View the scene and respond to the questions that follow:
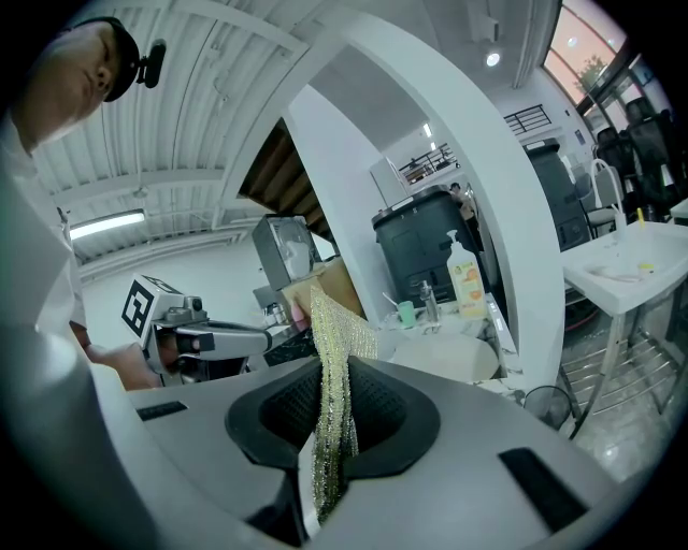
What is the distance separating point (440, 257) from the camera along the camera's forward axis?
853mm

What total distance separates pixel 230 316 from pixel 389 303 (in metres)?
2.871

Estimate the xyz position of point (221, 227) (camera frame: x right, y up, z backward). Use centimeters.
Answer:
(-217.9, 88.3, -251.0)

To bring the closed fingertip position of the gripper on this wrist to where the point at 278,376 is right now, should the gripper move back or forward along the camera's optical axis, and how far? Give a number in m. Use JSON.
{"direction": "back", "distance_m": 0.035}

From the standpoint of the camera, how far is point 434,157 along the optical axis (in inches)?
188.35

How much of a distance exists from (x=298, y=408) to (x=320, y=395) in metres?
0.027

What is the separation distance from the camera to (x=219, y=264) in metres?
2.767

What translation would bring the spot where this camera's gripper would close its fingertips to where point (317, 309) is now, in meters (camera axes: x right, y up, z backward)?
(-0.011, 0.028, -0.012)

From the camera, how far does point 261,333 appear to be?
0.556ft

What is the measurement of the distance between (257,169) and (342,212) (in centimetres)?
166.5

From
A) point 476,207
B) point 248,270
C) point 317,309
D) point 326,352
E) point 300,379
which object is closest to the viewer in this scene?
point 300,379

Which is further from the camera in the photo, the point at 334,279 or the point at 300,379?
the point at 334,279

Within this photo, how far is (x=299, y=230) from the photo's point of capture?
202.0cm

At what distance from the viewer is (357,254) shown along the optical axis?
44.95 inches

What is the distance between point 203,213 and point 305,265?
213.9 cm

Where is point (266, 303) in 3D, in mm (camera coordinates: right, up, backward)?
(-1460, -536, -2949)

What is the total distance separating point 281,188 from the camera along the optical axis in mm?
2251

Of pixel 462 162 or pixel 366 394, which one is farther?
pixel 462 162

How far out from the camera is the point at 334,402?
3.61 inches

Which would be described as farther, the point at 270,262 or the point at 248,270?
the point at 248,270

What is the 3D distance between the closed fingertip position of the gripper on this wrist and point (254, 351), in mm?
108

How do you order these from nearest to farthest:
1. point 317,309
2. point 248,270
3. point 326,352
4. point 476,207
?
point 326,352 → point 317,309 → point 476,207 → point 248,270

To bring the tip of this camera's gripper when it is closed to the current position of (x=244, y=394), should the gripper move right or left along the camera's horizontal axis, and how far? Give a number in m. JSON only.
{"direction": "left", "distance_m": 0.032}

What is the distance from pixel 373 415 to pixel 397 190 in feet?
7.309

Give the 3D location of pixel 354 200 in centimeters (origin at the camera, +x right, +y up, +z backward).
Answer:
(10.8, 66.8, -136.4)

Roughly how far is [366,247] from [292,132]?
1.212 meters

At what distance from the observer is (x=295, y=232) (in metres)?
1.957
